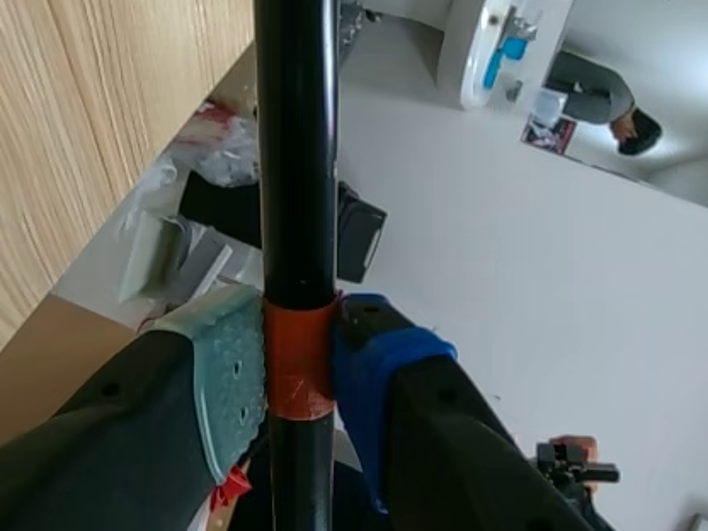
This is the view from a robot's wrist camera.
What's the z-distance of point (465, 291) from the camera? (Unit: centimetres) Depth: 223.3 centimetres.
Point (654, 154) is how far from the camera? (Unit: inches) Depth: 82.0 inches.
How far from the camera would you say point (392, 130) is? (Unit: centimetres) The depth is 222.9 centimetres.
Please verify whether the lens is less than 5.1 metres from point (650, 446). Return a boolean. true
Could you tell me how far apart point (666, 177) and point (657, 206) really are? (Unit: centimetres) 9.3 centimetres
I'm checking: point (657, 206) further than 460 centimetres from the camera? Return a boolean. false
